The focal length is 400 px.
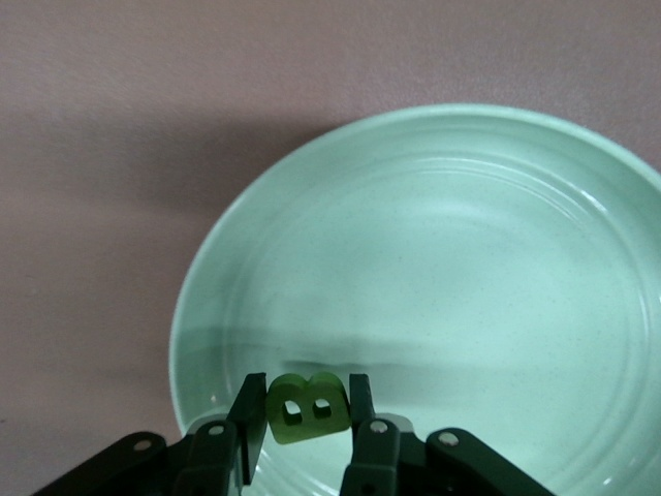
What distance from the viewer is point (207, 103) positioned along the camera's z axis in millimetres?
147

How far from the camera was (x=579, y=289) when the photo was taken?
0.150 m

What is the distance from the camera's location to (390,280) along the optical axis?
0.155 metres

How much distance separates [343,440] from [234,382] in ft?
0.177

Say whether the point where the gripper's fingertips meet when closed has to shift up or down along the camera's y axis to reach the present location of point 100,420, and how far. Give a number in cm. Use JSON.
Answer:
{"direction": "down", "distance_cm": 2.0}

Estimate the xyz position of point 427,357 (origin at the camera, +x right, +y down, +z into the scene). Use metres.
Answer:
(0.038, 0.044, 0.162)

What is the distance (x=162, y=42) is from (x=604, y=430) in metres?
0.227

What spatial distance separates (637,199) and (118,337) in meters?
0.205

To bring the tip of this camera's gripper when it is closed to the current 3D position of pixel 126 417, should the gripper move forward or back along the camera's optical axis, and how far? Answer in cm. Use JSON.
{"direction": "forward", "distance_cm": 1.9}

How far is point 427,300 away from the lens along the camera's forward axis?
0.512 feet

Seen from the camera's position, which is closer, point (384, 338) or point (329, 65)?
point (329, 65)

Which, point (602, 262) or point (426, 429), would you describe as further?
point (426, 429)

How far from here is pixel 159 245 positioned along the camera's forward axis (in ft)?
0.530

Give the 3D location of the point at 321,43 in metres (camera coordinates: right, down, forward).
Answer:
(-0.004, -0.072, 0.139)

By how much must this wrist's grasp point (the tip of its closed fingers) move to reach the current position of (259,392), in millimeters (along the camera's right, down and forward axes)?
(-16, -8, -18)

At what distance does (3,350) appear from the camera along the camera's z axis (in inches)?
7.05

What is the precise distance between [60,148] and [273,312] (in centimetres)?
10.5

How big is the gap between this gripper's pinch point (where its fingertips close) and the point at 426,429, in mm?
54

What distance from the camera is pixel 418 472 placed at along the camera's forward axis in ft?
0.343

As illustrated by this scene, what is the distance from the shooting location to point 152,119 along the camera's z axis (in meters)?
0.150

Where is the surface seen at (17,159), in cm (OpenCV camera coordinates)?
(-12.6, -3.6, 15.7)

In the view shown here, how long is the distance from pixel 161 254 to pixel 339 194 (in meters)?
0.077

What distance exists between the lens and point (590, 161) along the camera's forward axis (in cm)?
12.6

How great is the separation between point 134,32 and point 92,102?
3.1 cm
